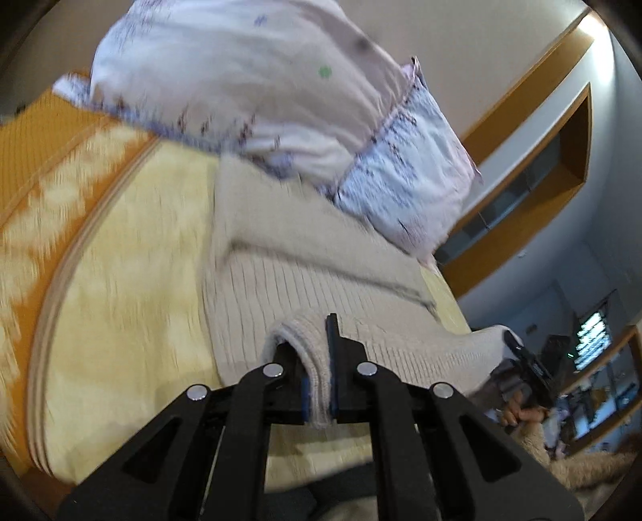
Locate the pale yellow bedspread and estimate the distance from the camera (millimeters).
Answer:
(129, 281), 149 millimeters

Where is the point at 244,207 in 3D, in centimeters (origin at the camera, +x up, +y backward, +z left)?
(6.8, -29.7, 9.5)

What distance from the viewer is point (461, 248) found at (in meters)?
1.824

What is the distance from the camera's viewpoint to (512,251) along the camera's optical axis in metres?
1.461

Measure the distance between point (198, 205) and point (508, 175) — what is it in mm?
1128

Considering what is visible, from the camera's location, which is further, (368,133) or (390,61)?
(368,133)

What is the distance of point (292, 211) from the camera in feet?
1.237

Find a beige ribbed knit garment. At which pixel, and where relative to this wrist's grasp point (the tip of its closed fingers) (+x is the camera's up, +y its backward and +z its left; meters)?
(281, 277), offset (0.018, -0.138, 0.042)

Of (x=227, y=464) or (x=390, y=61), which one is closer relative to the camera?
(x=227, y=464)

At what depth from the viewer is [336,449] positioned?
170 mm

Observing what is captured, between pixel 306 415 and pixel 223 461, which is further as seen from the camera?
pixel 306 415

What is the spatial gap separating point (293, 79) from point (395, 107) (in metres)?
0.265

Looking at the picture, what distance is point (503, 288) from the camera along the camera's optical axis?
6.550ft

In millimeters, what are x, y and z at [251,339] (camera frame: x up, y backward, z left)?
(-65, -192, 56)

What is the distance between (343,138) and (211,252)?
0.348m

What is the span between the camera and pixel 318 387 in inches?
3.10

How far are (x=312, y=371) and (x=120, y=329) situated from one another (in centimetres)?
14.3

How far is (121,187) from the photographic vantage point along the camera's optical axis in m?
0.189

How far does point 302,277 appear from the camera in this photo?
0.961ft
